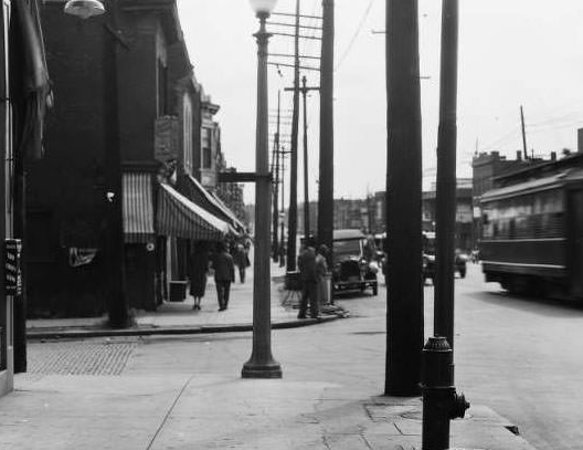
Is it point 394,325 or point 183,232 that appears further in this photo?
point 183,232

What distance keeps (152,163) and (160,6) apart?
415cm

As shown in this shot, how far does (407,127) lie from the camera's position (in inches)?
441

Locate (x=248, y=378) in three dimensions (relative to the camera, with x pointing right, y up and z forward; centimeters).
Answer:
(-55, -198, 1308)

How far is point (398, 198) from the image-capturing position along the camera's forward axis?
11216 millimetres

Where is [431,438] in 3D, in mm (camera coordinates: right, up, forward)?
(1063, -1622, 7741)

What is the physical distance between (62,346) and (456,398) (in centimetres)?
1193

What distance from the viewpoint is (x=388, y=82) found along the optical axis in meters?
11.4

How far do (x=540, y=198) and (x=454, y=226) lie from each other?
17502mm

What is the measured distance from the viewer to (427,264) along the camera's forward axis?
43.0 meters

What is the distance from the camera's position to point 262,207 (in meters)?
13.8

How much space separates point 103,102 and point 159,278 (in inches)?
234

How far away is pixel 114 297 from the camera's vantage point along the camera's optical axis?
69.0ft

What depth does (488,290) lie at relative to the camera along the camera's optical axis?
36169mm

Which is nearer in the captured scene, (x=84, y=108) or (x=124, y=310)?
(x=124, y=310)

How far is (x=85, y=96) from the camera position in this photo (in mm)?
25029

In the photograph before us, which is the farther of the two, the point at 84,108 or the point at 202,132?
the point at 202,132

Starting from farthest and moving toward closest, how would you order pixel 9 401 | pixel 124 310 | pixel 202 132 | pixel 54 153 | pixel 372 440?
pixel 202 132 > pixel 54 153 > pixel 124 310 > pixel 9 401 > pixel 372 440

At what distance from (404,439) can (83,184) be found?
17.6 metres

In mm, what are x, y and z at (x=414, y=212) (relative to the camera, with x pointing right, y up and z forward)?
(1330, 127, 11168)

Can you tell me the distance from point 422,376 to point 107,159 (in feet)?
46.5

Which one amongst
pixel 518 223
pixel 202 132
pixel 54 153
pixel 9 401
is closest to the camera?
pixel 9 401

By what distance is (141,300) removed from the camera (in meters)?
26.1
